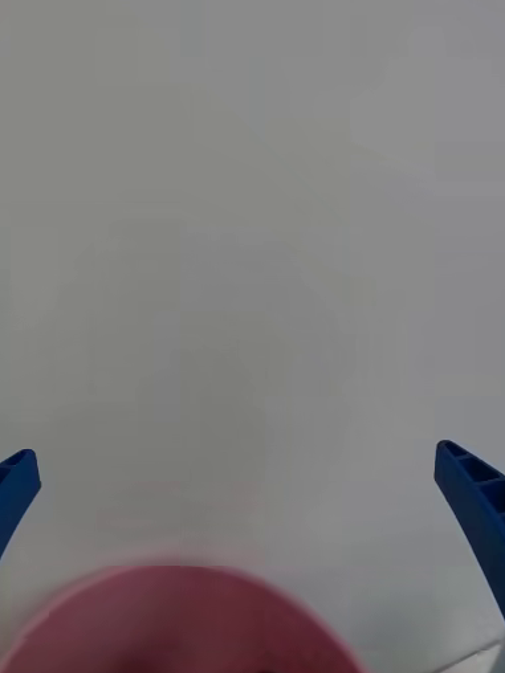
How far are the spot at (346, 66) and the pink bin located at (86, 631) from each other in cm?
approx. 28.3 centimeters
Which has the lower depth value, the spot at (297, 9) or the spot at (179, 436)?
the spot at (297, 9)
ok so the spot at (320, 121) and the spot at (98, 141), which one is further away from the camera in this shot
the spot at (320, 121)
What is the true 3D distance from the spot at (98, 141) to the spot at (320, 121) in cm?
approx. 9.6 centimeters
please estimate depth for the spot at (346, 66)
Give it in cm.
approx. 22.0 centimeters
